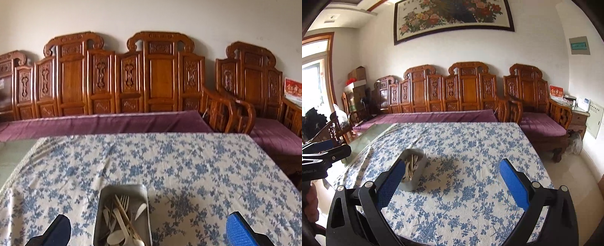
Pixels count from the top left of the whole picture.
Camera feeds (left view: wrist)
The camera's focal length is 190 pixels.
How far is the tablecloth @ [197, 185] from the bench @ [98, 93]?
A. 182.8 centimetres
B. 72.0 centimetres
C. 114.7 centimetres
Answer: C. 114.7 centimetres
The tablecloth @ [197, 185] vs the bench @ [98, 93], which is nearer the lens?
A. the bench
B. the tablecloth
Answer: B. the tablecloth
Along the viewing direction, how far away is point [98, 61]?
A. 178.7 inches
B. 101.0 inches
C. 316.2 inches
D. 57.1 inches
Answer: D. 57.1 inches
